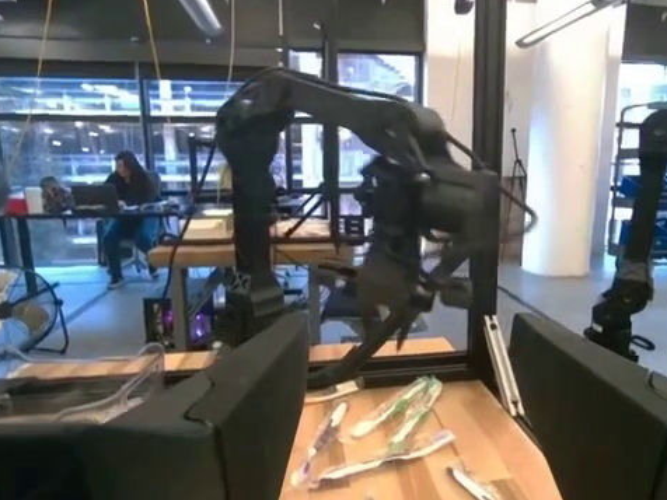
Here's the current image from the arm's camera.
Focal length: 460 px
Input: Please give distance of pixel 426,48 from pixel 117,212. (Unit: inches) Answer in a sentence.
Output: The real-world distance between pixel 426,48 and pixel 117,212 is approximately 127.9 inches.
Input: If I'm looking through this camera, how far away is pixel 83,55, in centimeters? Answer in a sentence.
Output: Pixel 83,55 appears at a camera distance of 415.1 centimeters.
